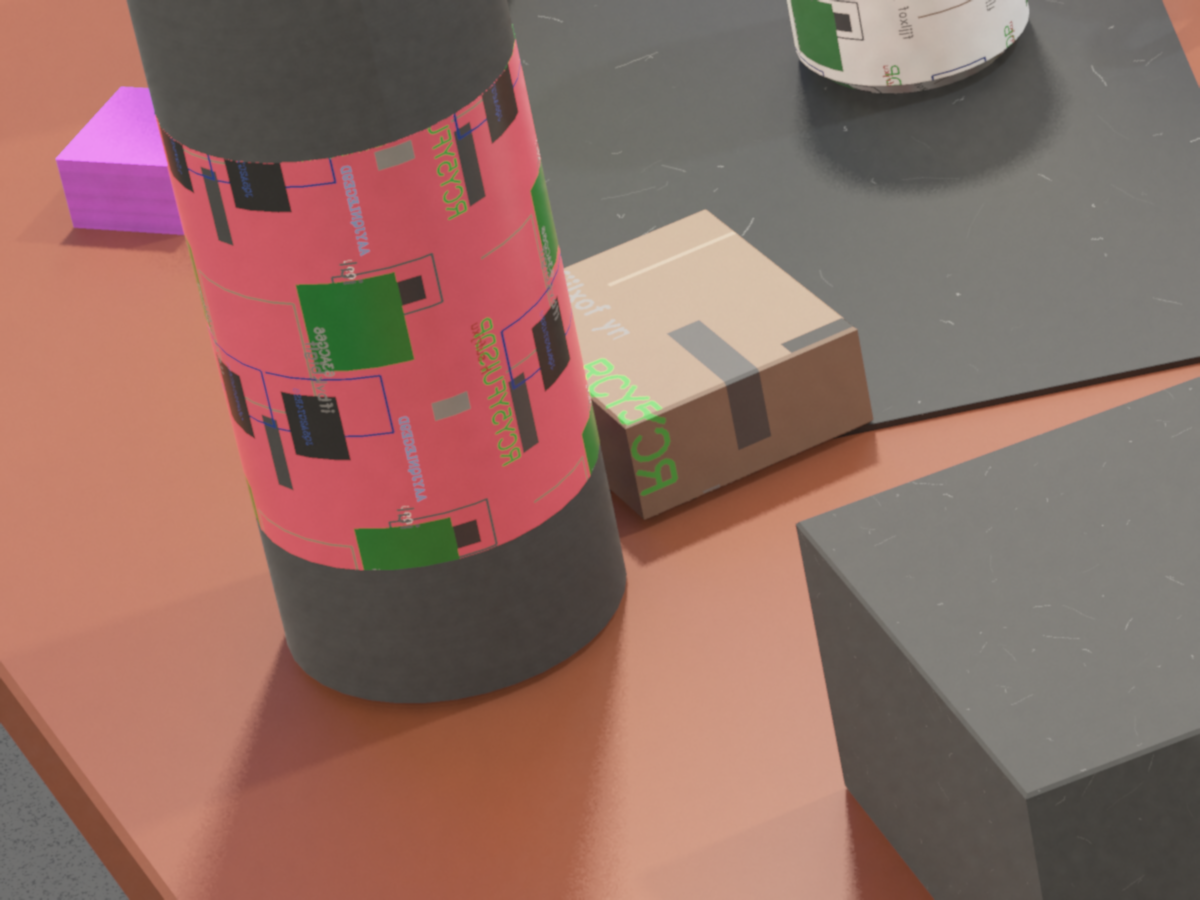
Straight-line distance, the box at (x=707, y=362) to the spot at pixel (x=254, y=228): 0.5 ft.
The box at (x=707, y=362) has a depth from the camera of 4.7 ft.
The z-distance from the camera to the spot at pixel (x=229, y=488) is 4.8 ft.
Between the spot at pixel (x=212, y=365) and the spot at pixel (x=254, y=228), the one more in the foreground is the spot at pixel (x=254, y=228).
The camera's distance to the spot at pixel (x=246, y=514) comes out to 4.8 ft.
